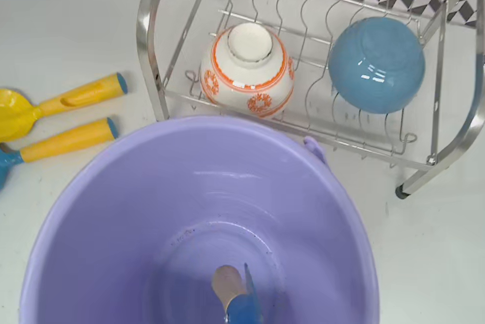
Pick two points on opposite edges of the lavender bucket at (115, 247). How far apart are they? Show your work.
Actual size ~ 20.7 cm
Edges: (22, 287), (378, 287)
Size in pixels = 378 - 22 = 356 px
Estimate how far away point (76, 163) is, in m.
0.402
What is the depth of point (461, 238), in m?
0.419
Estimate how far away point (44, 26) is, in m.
0.465
